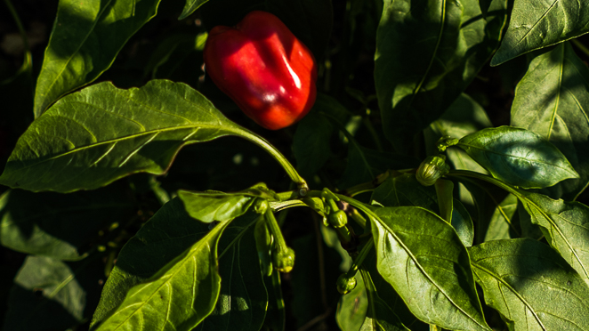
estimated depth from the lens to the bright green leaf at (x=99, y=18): 39.3 cm.
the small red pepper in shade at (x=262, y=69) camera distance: 43.0 cm.
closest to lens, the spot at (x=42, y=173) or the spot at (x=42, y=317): The spot at (x=42, y=173).
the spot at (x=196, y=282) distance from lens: 35.1 cm.
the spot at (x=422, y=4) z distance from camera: 39.6 cm.
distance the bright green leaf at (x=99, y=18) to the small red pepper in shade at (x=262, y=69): 9.0 cm.
